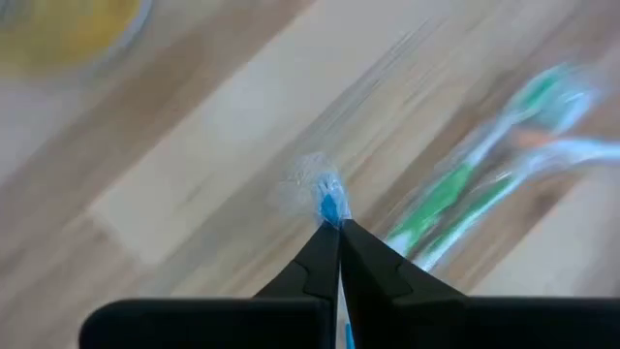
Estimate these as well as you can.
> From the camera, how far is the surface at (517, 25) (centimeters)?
17.1 cm.
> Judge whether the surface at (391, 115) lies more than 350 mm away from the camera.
Nope.
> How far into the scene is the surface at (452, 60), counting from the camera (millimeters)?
167 mm.
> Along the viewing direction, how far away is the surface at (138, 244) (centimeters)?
15.3 cm.
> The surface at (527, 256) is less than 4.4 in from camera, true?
Nope.
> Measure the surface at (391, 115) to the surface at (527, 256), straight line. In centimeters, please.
11.3 cm.
